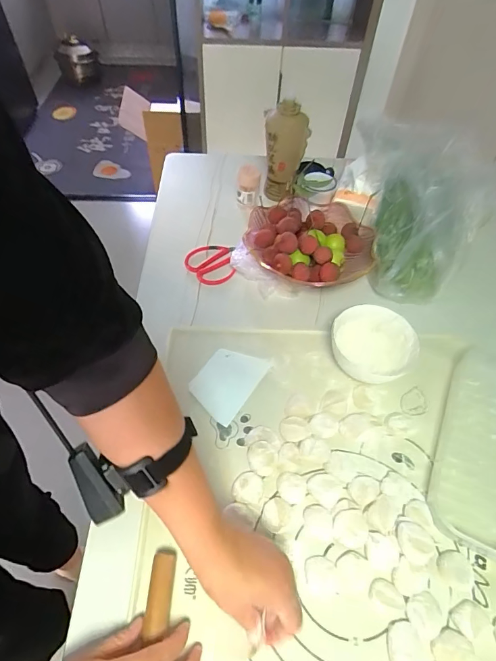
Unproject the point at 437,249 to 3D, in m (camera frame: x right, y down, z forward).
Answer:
(0.328, -0.141, 0.678)

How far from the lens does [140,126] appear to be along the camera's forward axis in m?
1.69

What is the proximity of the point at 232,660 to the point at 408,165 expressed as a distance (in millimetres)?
804

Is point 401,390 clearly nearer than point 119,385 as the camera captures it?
No

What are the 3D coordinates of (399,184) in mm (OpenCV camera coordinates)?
(288, -279, 747)

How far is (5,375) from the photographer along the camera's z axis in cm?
30.6

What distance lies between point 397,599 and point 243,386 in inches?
12.69

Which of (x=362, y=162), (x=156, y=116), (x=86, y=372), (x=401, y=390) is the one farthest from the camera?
(x=156, y=116)

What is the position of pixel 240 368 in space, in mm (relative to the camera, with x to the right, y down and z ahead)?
(-11, 61, 623)

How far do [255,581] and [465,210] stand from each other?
614 millimetres

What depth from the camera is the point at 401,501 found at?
1.657 feet

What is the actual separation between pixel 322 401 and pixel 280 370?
8.2 centimetres

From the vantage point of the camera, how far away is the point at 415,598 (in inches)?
17.40

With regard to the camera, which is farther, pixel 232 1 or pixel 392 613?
pixel 232 1

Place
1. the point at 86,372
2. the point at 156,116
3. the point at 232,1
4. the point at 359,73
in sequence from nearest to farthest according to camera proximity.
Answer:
the point at 86,372
the point at 232,1
the point at 359,73
the point at 156,116

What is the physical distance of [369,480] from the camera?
20.53 inches

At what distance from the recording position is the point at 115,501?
0.35 metres

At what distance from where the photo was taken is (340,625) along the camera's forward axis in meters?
0.43

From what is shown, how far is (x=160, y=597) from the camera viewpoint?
1.381 ft

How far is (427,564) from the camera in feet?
1.50

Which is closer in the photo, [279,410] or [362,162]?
[279,410]

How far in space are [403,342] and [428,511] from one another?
24.2cm

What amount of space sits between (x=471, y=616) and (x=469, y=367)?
34.4cm
